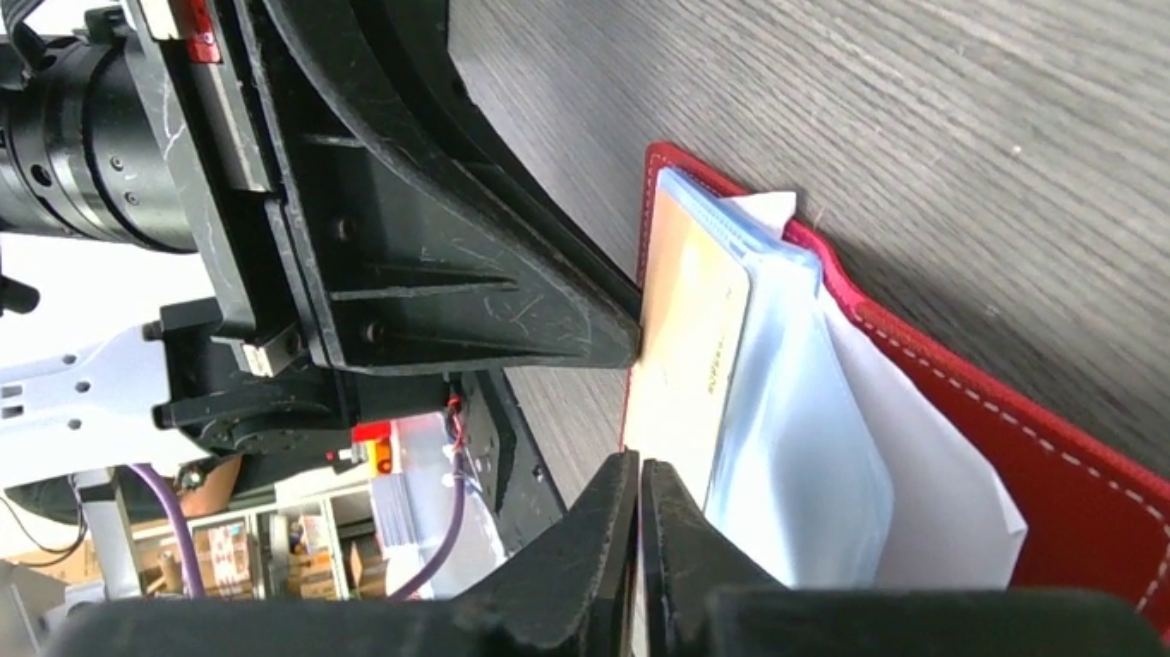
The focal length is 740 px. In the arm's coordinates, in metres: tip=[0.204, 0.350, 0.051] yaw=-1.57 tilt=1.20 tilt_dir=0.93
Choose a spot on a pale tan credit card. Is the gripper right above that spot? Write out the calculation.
Pale tan credit card: pixel (697, 283)
Spot straight below the gripper: (741, 449)
Offset right in the image ≈ -0.019 m
Offset up in the image ≈ 0.033 m
Image right, in the arm's axes = (cos(yaw), sin(yaw)) = (cos(-1.57), sin(-1.57)) = (0.001, -1.000)
Image up, in the arm's axes = (-sin(yaw), cos(yaw)) = (1.000, 0.001)
Move = offset right × image right + offset up × image up = -0.019 × (0.001, -1.000) + 0.033 × (1.000, 0.001) = (0.033, 0.019) m
New position = tip + move = (0.204, 0.350) + (0.033, 0.019) = (0.237, 0.369) m
Distance to move = √(0.033² + 0.019²) = 0.038 m
Lined up (within 0.02 m)? 0.038 ≥ 0.02, so no
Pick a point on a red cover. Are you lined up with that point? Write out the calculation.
Red cover: pixel (1127, 537)
Spot straight below the gripper: (741, 449)
Offset right in the image ≈ 0.076 m
Offset up in the image ≈ 0.013 m, ignoring height (the point only appears below the landing spot because of the viewpoint)
Image right, in the arm's axes = (cos(yaw), sin(yaw)) = (cos(-1.57), sin(-1.57)) = (0.001, -1.000)
Image up, in the arm's axes = (-sin(yaw), cos(yaw)) = (1.000, 0.001)
Move = offset right × image right + offset up × image up = 0.076 × (0.001, -1.000) + 0.013 × (1.000, 0.001) = (0.013, -0.076) m
New position = tip + move = (0.204, 0.350) + (0.013, -0.076) = (0.217, 0.274) m
Distance to move = √(0.013² + (-0.076)²) = 0.077 m
Lined up (within 0.02 m)? 0.077 ≥ 0.02, so no
